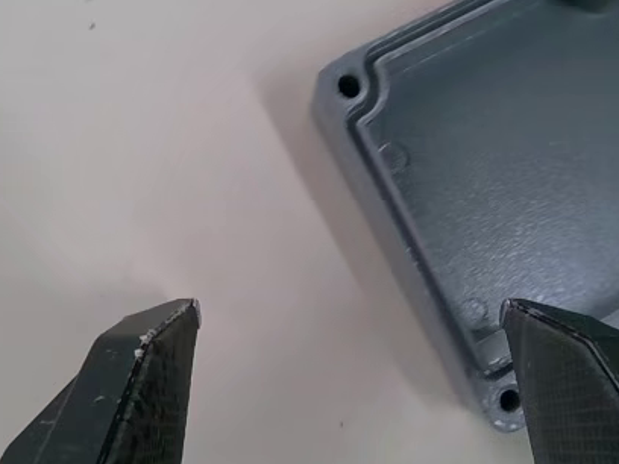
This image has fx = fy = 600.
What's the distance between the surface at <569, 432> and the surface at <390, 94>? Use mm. 70 mm
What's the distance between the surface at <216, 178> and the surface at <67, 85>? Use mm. 34 mm
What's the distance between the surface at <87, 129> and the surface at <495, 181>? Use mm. 82 mm
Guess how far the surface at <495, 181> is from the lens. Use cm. 12.1 cm
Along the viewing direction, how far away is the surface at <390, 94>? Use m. 0.119 m
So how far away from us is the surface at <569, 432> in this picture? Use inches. 3.0 in
